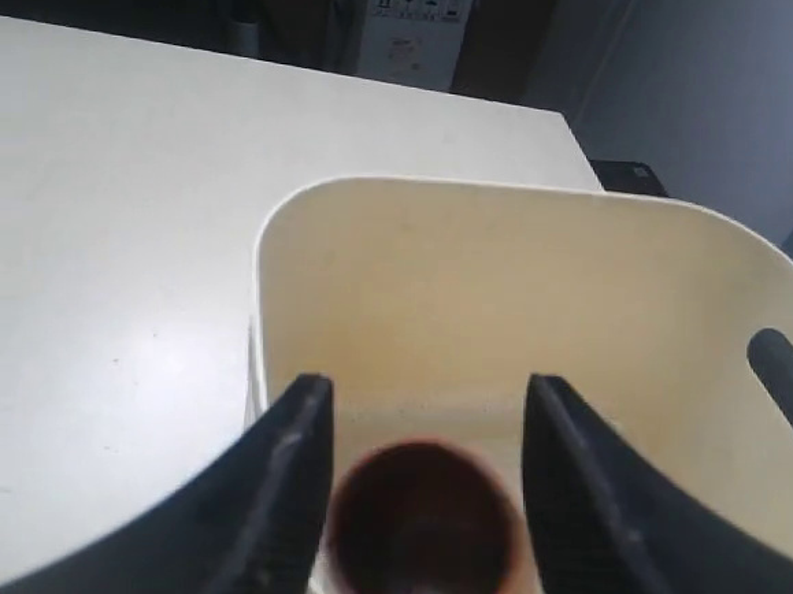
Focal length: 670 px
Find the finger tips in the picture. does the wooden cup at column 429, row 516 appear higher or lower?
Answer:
lower
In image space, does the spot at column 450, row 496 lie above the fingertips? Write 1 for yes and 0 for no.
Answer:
0
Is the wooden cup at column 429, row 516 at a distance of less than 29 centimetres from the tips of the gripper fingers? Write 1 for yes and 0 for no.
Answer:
1
